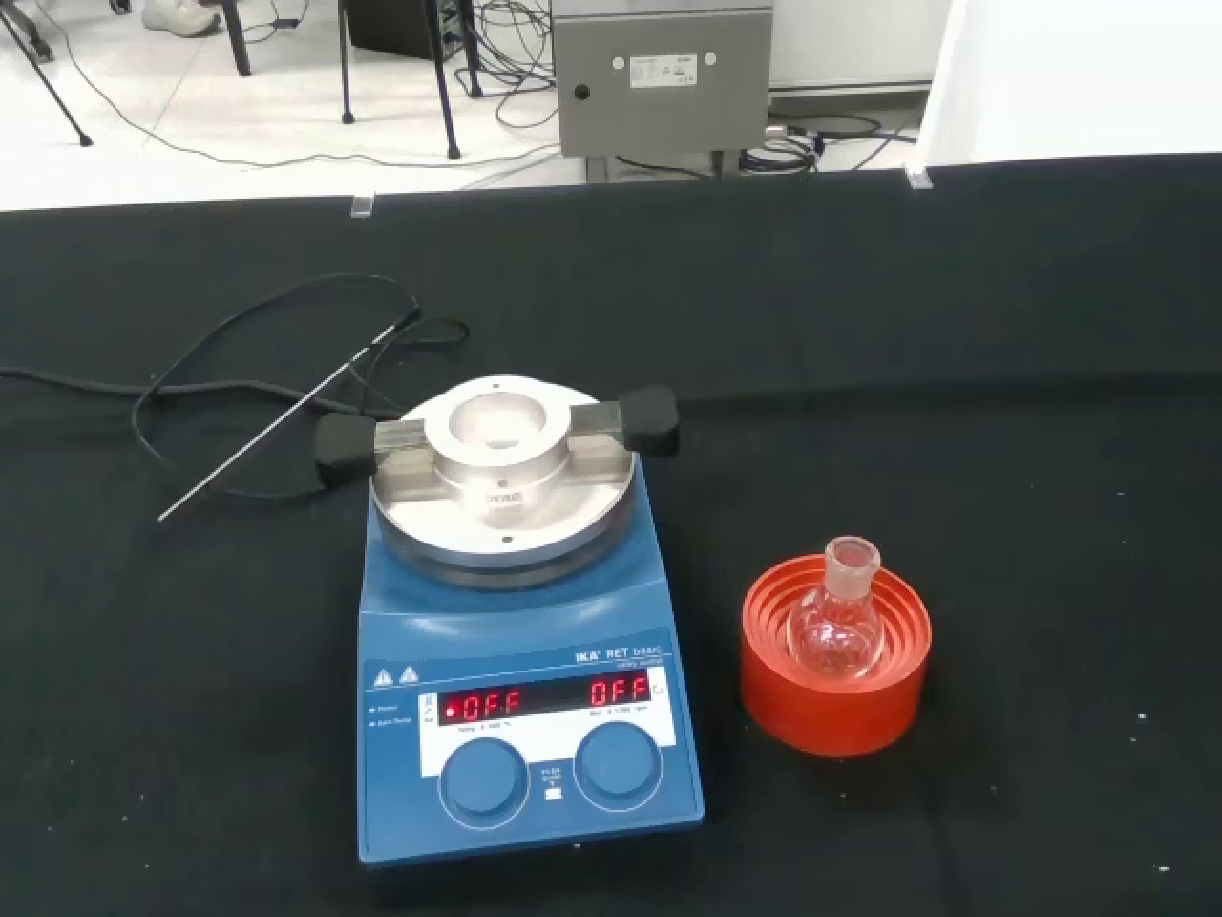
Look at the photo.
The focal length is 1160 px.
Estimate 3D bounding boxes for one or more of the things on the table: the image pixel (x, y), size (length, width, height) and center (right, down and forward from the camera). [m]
- blue hotplate stirrer: [520, 669], [0.219, 0.173, 0.120], [-0.045, 0.077, 0.589] m

